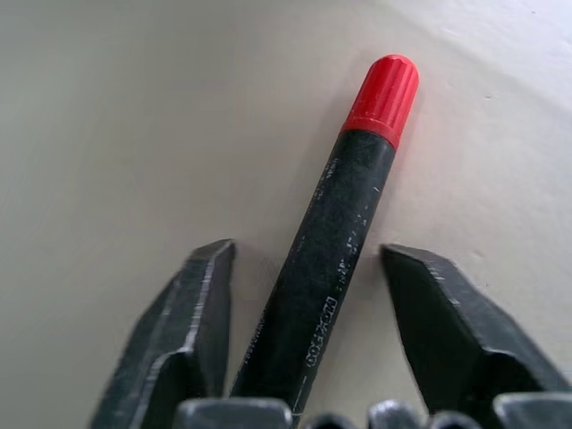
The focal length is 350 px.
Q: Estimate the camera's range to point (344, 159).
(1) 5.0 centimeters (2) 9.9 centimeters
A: (2)
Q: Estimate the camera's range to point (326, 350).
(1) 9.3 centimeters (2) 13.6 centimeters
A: (1)
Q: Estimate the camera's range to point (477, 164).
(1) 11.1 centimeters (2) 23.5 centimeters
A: (1)
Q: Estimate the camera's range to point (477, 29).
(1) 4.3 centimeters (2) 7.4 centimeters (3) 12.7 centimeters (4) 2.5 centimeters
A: (3)
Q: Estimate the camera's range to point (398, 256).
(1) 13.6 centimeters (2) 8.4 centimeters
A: (2)
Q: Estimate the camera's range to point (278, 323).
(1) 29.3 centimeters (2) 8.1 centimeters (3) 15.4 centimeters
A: (2)
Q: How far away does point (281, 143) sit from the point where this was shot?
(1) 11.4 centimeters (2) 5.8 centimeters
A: (1)
